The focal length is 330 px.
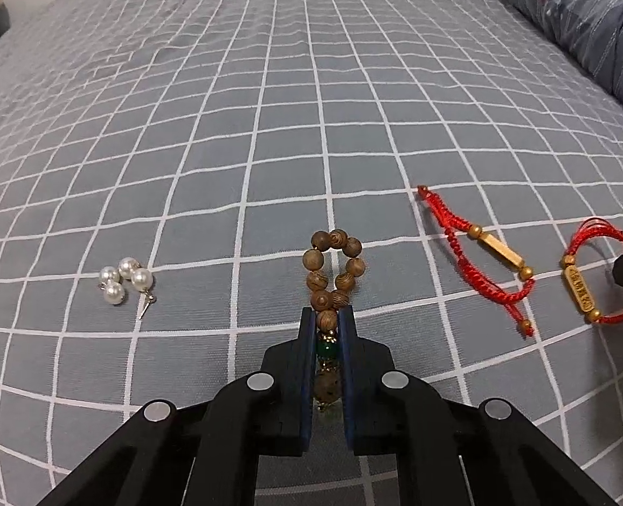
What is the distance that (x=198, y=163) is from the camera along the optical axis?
0.688 feet

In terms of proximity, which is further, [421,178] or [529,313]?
[421,178]

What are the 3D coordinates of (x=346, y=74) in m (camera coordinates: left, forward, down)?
(-0.032, 0.287, -0.173)

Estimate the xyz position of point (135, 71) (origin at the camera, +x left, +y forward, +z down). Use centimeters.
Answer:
(21.4, 31.3, -21.5)

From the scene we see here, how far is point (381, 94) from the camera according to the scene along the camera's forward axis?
263 millimetres

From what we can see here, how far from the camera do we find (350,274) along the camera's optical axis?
13.2 centimetres

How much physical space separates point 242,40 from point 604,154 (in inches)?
16.93

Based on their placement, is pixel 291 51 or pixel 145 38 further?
pixel 145 38

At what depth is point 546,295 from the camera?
0.15 m

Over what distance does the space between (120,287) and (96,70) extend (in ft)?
1.25

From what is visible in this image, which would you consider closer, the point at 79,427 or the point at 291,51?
the point at 79,427

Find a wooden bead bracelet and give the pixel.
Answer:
(334, 264)

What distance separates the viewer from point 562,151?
0.22 metres

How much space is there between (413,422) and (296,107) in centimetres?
24.4

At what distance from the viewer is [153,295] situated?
153 millimetres

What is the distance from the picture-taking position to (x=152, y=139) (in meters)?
0.23

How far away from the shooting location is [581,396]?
114 mm

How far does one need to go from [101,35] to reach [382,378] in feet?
2.26
